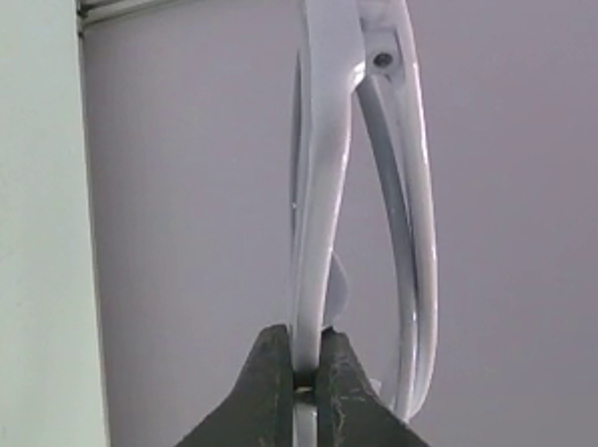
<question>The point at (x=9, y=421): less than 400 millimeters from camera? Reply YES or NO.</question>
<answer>NO</answer>
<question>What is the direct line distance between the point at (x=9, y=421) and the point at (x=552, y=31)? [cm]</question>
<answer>67.8 centimeters or so.</answer>
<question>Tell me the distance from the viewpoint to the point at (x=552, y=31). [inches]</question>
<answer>I'd estimate 33.4 inches.</answer>
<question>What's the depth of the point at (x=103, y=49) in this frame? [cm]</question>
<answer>Roughly 101.8 centimeters.</answer>
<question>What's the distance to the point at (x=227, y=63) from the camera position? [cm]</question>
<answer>Close to 96.5 centimeters.</answer>
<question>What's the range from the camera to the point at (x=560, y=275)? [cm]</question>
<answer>The point at (x=560, y=275) sits about 80.2 centimeters away.</answer>
